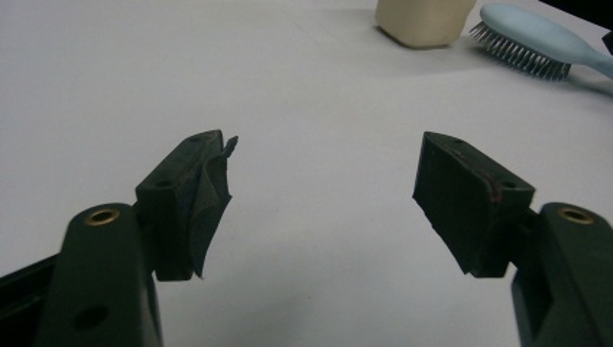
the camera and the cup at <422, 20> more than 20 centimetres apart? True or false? True.
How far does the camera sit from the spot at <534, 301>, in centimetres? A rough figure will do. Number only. 7
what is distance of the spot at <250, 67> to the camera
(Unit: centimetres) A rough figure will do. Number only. 27
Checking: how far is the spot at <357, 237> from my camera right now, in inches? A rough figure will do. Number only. 6
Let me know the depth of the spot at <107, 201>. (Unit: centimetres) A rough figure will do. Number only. 15
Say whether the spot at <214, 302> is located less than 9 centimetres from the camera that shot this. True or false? False.
